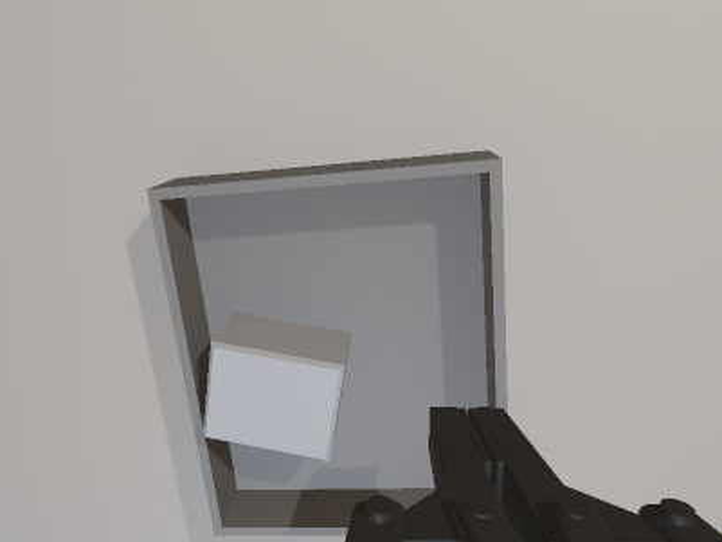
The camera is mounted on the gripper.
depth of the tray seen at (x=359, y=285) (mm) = 158
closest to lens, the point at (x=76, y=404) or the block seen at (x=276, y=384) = block seen at (x=276, y=384)
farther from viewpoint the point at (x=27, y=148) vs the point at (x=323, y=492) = point at (x=323, y=492)
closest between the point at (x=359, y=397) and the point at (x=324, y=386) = point at (x=324, y=386)
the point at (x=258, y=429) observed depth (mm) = 149
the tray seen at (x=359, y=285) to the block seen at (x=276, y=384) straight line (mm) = 37
